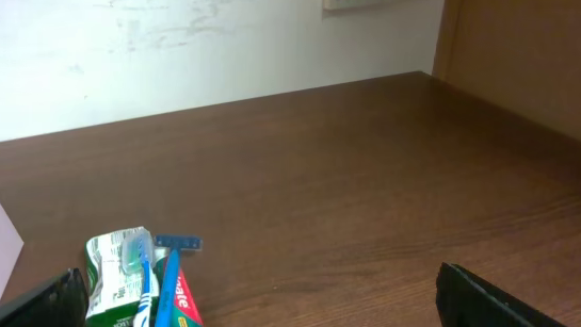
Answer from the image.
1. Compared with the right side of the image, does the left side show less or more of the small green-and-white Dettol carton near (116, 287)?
more
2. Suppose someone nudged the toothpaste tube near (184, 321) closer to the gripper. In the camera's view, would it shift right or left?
right
